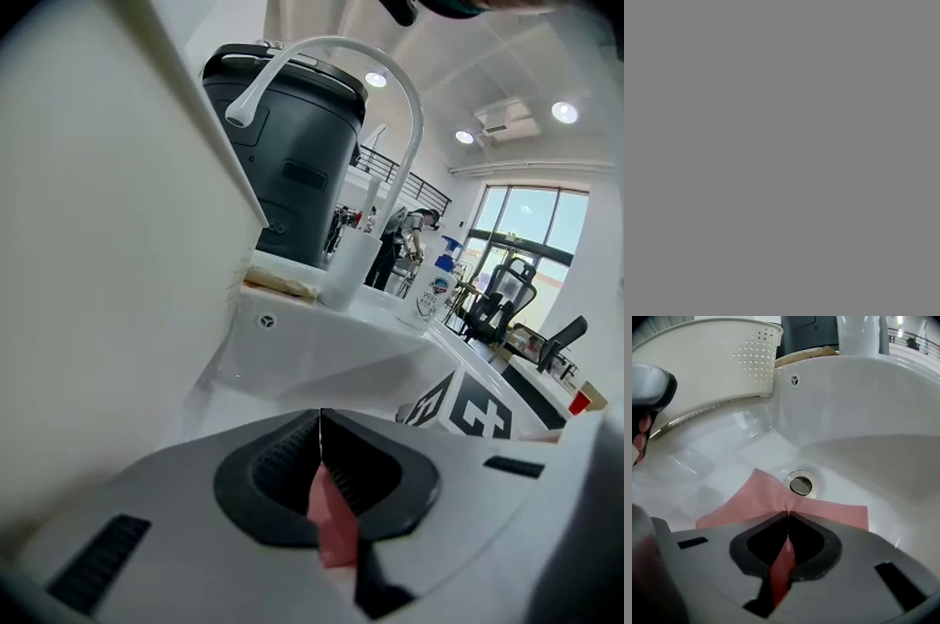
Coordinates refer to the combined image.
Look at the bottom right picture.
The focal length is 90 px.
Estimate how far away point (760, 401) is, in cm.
16.4
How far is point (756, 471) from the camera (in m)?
0.170
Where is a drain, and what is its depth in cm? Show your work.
Pixel: (800, 484)
Edges: (788, 476), (818, 490)
Span in the image = sqrt((818 - 788)^2 + (490 - 476)^2) = 33 px
Actual span ≈ 5.5 cm
Depth = focal length * actual span / span in the image = 90 * 5.5 / 33 = 15.0 cm
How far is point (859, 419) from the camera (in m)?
0.088
